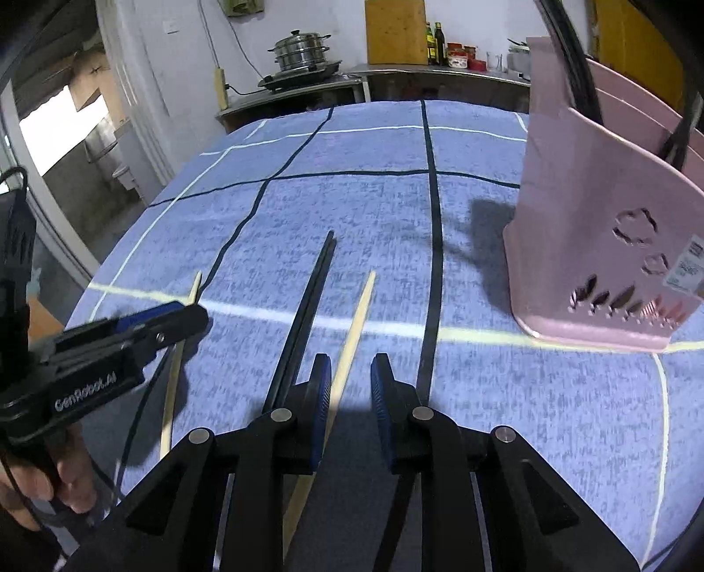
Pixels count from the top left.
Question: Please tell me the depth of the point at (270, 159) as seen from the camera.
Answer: 30.8 cm

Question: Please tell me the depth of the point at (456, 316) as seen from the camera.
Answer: 13.4 cm

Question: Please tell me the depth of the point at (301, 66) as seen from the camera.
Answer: 88.9 cm

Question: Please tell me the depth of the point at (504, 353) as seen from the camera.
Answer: 11.6 cm

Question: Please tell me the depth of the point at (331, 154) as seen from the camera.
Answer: 28.1 cm

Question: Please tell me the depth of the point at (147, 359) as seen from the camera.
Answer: 9.8 cm

